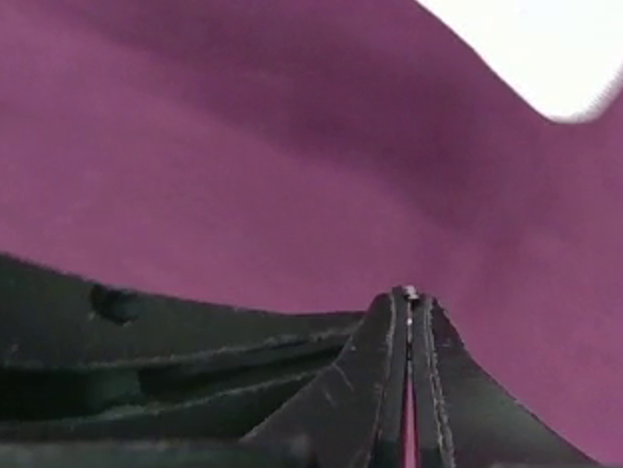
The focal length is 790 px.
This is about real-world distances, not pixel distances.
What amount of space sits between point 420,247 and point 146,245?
109 millimetres

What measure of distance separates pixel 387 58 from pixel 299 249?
0.084 metres

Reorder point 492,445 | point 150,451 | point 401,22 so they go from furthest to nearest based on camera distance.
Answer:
point 401,22
point 492,445
point 150,451

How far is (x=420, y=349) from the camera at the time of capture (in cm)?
11.4

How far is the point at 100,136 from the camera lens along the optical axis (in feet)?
0.900

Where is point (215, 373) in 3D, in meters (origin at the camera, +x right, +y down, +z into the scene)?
(-0.018, 0.027, 0.154)

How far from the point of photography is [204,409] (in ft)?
0.476

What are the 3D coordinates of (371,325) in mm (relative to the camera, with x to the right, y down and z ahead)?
(10, 15, 126)

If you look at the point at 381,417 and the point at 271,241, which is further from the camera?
the point at 271,241

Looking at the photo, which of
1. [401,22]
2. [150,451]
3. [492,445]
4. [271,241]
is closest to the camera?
[150,451]

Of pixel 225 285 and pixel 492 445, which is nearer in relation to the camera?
pixel 492 445

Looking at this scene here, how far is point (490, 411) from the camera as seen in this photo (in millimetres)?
88

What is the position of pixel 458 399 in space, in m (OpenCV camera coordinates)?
(0.018, 0.020, 0.092)

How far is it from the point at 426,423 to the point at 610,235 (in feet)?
0.508

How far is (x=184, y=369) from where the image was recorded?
0.150 metres

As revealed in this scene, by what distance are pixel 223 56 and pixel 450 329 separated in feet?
0.457

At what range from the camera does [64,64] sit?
0.260m

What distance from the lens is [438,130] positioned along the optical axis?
0.221 metres

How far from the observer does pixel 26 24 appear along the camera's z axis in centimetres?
25.5

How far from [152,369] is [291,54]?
0.362ft

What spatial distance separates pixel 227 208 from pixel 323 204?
0.121ft

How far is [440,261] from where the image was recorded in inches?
9.91

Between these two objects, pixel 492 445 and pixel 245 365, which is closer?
pixel 492 445
